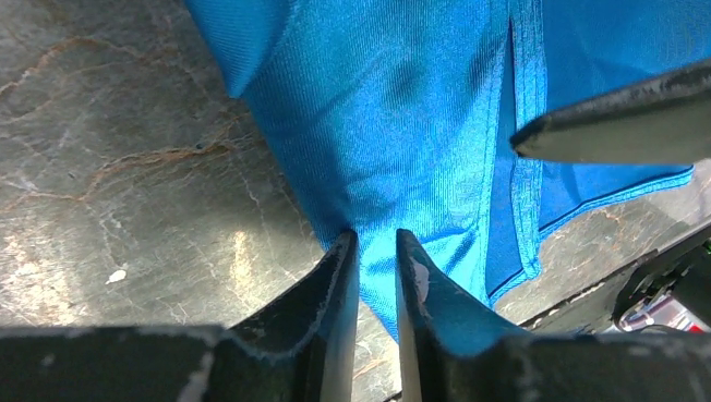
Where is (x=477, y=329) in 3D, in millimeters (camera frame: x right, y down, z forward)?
(19, 20, 74)

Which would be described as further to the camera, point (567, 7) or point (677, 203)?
point (677, 203)

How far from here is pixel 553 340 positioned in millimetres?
33

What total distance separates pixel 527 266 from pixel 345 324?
0.143 meters

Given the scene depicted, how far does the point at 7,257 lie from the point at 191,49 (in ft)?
0.186

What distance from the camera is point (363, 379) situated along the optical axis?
23.3cm

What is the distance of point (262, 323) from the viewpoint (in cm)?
8.1

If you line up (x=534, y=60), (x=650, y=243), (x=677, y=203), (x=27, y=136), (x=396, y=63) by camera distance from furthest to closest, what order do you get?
(x=650, y=243) > (x=677, y=203) > (x=534, y=60) > (x=396, y=63) > (x=27, y=136)

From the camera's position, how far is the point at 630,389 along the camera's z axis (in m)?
0.031

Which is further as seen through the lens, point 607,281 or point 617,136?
point 607,281

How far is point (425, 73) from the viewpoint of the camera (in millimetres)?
118

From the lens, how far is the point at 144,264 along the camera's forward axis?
11.8 centimetres

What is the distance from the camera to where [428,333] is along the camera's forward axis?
0.069 m

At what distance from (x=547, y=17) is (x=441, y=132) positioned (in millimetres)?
44

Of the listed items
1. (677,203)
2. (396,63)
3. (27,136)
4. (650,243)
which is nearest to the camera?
(27,136)

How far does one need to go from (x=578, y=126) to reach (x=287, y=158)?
64mm

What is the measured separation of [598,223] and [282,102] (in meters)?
0.234

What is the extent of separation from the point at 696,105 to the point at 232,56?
0.288ft

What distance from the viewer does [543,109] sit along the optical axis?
14.6 centimetres

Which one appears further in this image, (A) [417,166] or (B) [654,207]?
(B) [654,207]

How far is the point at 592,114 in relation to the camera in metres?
0.090

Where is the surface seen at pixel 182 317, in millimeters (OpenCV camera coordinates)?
(-49, 33, 137)

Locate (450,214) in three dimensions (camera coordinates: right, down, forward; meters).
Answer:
(0.033, 0.004, 0.161)
